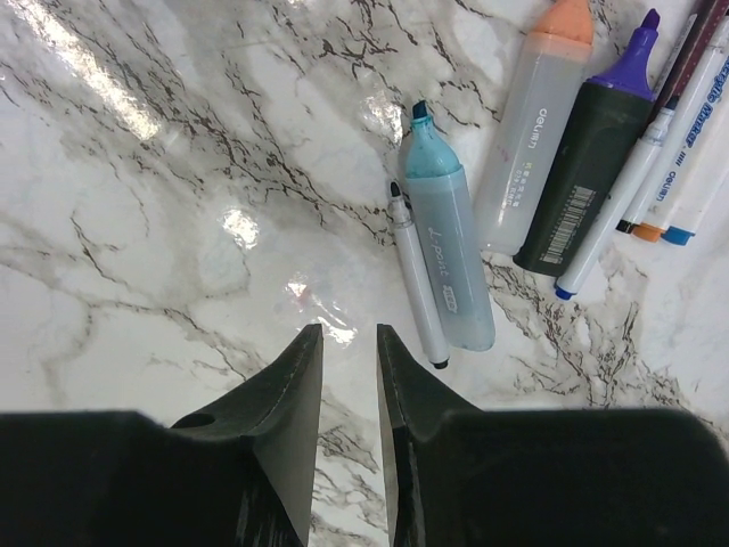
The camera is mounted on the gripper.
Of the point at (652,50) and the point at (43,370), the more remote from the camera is the point at (43,370).
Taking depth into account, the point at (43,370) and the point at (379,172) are 16.7 centimetres apart.
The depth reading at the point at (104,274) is 17.7 centimetres.
